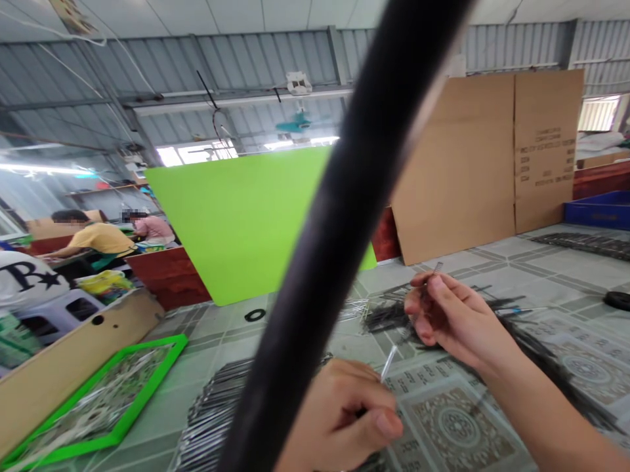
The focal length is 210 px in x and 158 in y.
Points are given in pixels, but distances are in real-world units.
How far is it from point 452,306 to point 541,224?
123.9 centimetres

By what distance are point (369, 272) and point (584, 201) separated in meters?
1.16

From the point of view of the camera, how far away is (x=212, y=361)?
52.2 cm

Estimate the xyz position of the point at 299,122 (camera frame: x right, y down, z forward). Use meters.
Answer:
(-0.072, -0.842, 1.171)

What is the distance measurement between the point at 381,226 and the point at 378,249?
13.6cm

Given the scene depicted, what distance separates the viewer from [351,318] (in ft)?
1.75

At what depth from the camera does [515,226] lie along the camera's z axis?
85.7cm

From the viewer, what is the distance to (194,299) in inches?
32.53

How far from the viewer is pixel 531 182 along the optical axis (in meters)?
0.79

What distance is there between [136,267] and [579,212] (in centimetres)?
186.8

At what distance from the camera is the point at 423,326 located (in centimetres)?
16.5

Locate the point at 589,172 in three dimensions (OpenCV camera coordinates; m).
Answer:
(1.305, -0.402, 0.819)

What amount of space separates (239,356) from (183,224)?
530 mm

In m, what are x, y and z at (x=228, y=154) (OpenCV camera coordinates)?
(-1.329, -1.725, 3.474)

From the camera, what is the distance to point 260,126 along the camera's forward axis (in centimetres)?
330.4

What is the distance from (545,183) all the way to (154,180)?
1501 mm

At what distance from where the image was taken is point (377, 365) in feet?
1.29

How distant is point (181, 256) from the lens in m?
0.74
